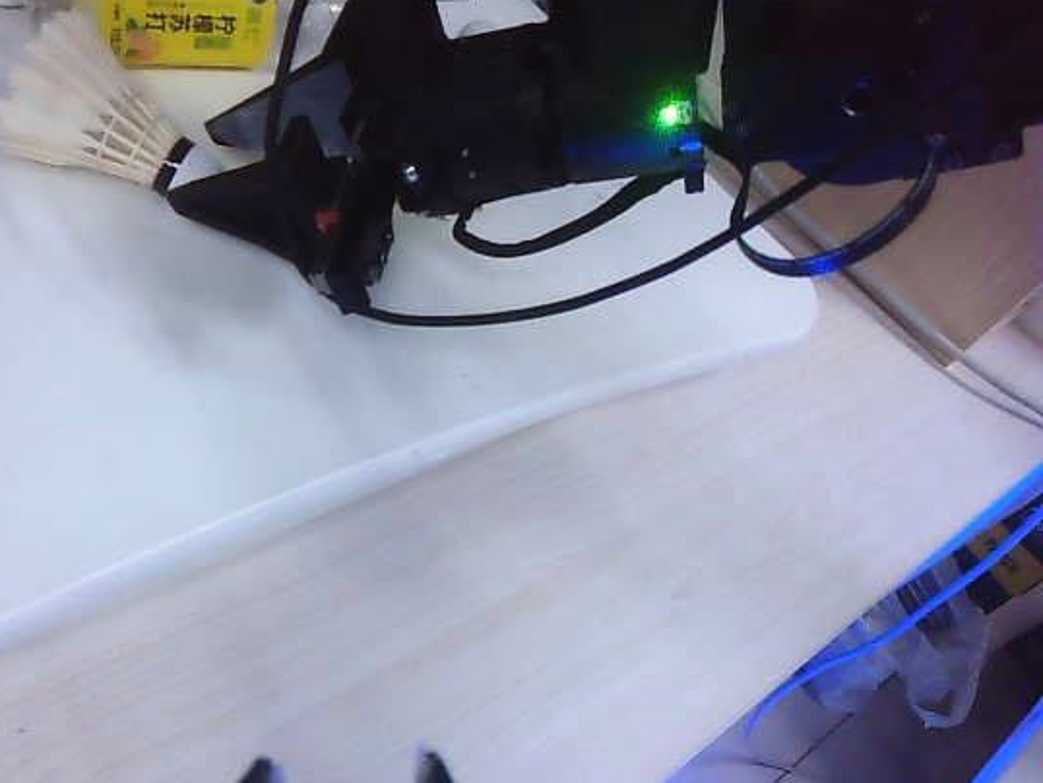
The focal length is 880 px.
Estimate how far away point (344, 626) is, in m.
0.36
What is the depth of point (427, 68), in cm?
29.8
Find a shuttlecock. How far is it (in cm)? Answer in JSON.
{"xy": [76, 111], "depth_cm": 34.6}
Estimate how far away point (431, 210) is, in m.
0.33
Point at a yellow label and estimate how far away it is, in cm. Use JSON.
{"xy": [165, 10], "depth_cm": 40.6}
